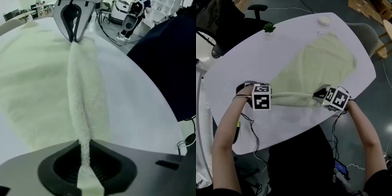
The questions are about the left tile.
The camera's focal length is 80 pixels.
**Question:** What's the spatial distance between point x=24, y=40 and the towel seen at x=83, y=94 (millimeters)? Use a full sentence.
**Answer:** The estimated distance from the towel seen at x=83, y=94 to point x=24, y=40 is 332mm.

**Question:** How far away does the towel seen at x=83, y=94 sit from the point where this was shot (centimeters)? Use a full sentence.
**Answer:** Measured from the camera, the towel seen at x=83, y=94 is 13.8cm away.

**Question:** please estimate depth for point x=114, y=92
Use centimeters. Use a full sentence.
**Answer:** Seen from the camera, point x=114, y=92 lies at a depth of 16.6cm.

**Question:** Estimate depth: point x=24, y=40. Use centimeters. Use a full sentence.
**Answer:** In camera coordinates, point x=24, y=40 has a depth of 17.7cm.

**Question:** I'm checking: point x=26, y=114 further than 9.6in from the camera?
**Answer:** no

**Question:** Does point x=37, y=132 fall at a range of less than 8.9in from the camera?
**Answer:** yes

